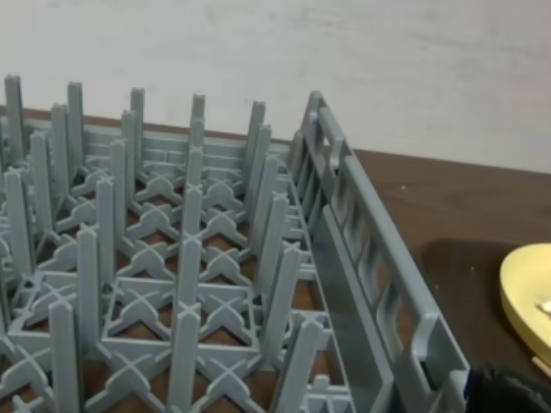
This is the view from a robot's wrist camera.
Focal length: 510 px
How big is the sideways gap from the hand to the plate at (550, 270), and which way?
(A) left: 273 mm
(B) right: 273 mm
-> (B)
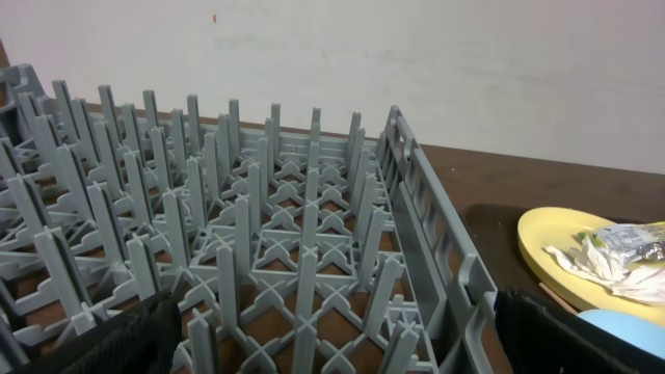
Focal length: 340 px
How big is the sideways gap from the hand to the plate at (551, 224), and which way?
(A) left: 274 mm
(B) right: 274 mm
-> (B)
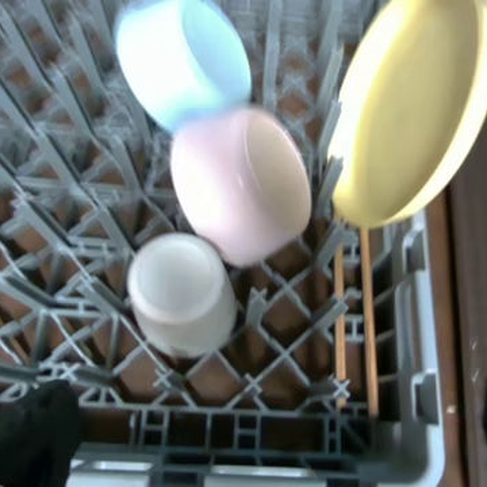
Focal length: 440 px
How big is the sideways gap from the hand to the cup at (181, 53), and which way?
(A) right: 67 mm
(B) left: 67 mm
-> (B)
